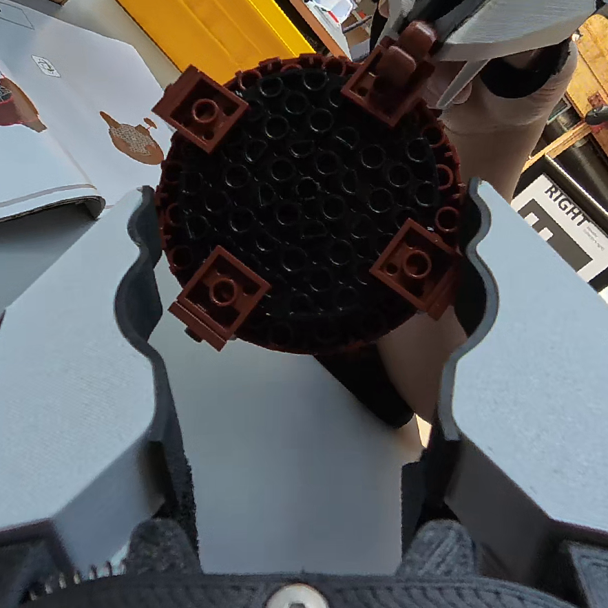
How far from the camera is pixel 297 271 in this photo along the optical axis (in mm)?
133

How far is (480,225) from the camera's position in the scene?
11.2cm

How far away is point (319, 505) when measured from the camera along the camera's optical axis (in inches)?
12.53

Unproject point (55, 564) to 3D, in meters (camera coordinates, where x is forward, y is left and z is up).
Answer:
(0.068, 0.028, -0.029)

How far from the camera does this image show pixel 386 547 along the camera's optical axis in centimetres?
34.9

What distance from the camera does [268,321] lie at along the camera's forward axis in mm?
136

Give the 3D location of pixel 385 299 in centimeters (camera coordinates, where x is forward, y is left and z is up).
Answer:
(13.4, -2.0, 0.2)

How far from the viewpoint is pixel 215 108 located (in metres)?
0.131

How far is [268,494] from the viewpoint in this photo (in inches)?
11.35

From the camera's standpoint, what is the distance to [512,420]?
75mm

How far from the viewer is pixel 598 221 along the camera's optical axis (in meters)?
0.922
